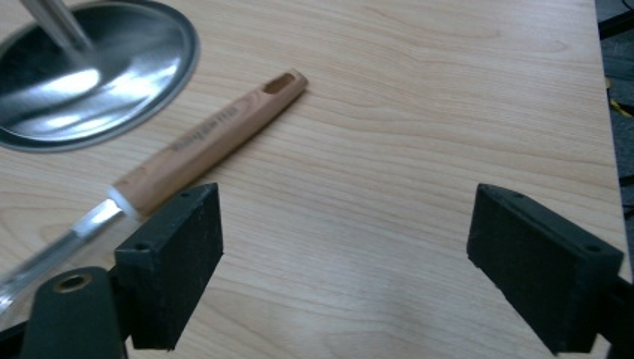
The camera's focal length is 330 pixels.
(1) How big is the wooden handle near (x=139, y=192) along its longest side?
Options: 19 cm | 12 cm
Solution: 12 cm
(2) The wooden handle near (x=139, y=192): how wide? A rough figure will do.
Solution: 2 cm
